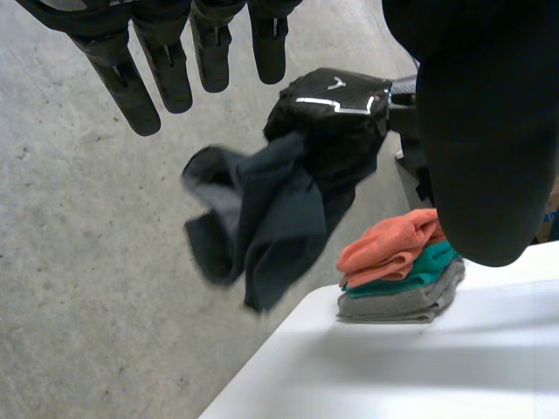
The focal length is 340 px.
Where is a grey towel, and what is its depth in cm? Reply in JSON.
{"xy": [416, 305], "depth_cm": 56.2}
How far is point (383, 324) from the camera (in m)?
0.62
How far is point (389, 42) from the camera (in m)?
2.02
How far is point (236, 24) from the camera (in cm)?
110.4
